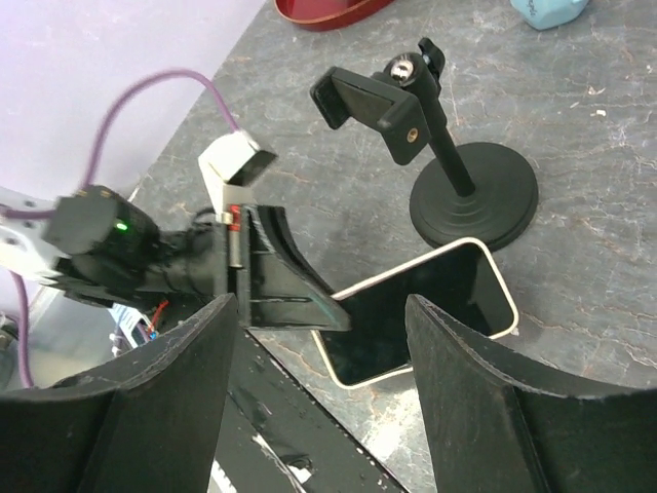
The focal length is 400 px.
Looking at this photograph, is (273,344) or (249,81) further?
(249,81)

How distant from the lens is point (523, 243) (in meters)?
0.333

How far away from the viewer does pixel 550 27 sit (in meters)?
0.389

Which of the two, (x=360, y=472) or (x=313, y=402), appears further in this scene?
(x=313, y=402)

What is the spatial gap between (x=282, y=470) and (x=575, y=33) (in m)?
0.494

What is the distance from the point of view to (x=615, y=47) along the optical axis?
35.5 centimetres

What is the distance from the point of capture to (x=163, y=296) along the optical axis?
1.701 feet

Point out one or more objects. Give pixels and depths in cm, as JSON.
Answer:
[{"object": "black phone stand", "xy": [452, 175], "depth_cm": 32.6}]

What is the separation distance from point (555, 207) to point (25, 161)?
0.756m

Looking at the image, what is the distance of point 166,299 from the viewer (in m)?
0.519

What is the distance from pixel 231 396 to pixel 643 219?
404mm

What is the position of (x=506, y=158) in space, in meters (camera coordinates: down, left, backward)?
(-0.078, -0.159, -0.352)

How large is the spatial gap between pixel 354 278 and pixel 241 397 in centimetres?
17.3

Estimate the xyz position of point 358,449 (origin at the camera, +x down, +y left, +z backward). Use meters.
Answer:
(0.171, -0.027, -0.339)

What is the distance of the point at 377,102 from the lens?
0.713ft

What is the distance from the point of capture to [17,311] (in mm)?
728

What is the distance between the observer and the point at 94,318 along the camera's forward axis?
0.617 metres

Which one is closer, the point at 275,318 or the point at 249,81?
the point at 275,318
